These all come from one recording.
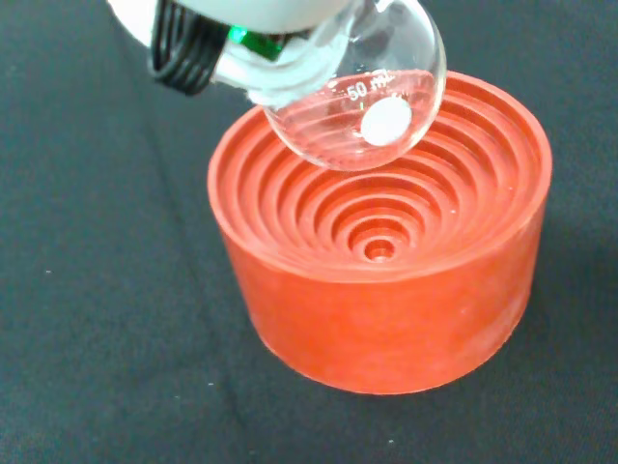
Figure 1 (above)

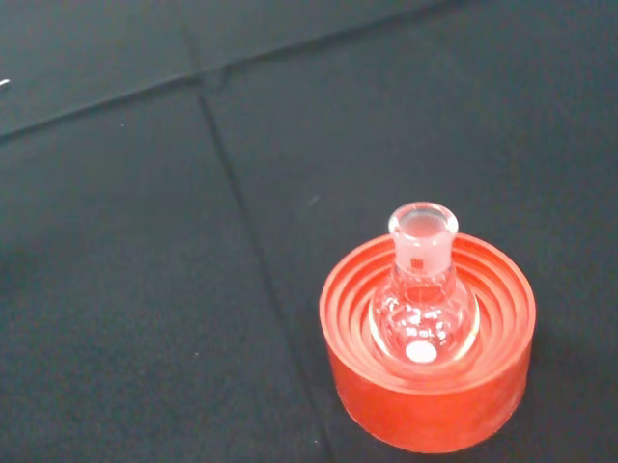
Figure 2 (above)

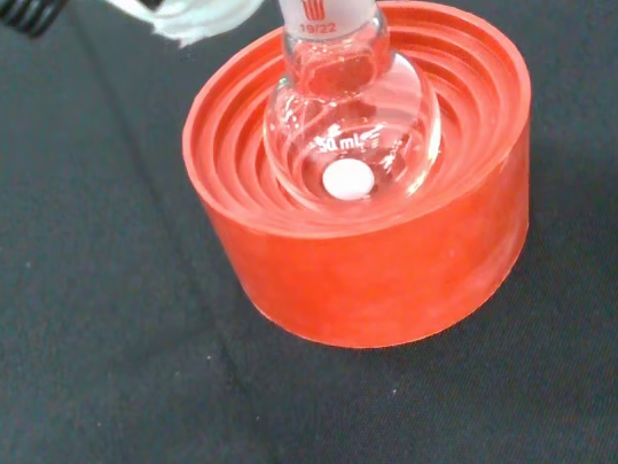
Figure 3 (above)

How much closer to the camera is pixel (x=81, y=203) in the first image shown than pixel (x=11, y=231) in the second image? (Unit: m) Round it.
0.18

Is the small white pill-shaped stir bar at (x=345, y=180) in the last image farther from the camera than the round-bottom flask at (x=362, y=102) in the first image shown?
Yes

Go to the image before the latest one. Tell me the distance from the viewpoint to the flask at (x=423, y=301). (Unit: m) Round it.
0.25

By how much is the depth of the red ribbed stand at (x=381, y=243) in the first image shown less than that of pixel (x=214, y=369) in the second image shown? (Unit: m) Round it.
0.12

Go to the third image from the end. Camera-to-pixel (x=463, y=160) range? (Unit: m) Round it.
0.18

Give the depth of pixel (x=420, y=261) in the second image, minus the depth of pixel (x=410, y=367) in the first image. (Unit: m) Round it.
0.08

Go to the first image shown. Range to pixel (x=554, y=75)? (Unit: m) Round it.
0.26

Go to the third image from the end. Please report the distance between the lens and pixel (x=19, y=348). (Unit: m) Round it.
0.20

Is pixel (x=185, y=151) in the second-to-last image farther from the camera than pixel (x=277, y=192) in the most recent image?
Yes

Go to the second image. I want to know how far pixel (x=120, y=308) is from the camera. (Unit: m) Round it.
0.36

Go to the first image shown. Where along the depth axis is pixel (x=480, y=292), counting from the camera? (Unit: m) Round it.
0.15

